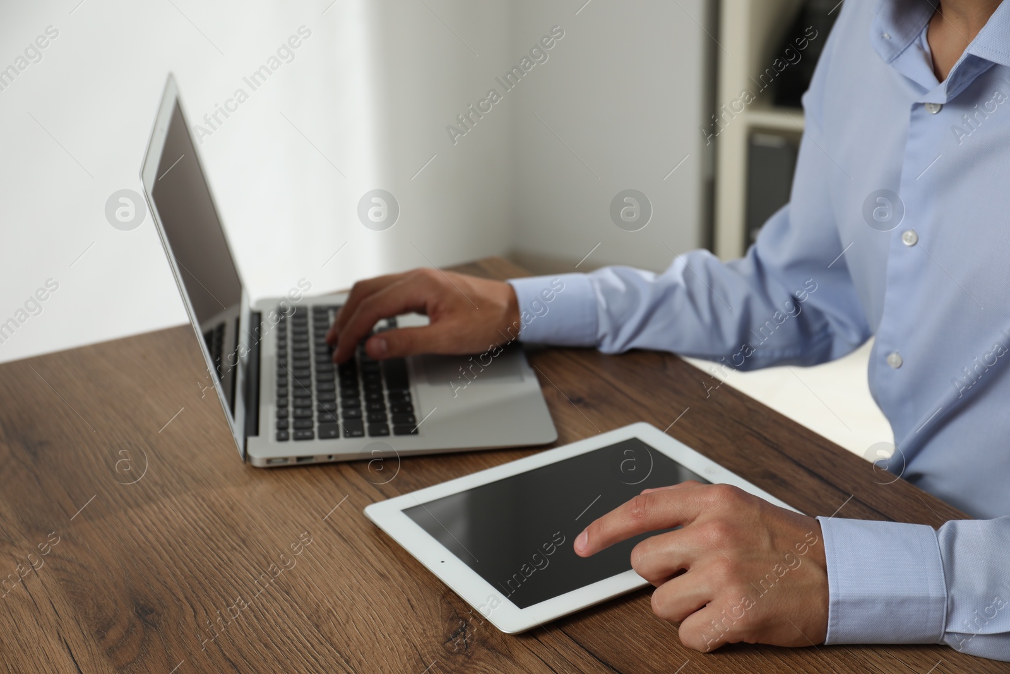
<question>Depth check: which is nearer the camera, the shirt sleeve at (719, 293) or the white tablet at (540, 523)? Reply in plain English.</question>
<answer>When the shirt sleeve at (719, 293) and the white tablet at (540, 523) are compared by distance to the camera, the closer is the white tablet.</answer>
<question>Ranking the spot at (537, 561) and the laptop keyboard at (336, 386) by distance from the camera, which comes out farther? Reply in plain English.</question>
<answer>Depth comparison of the spot at (537, 561) and the laptop keyboard at (336, 386): the farther is the laptop keyboard at (336, 386).</answer>
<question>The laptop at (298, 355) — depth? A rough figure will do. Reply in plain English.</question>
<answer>From the viewpoint of this photo, the laptop at (298, 355) is 40 inches away.</answer>
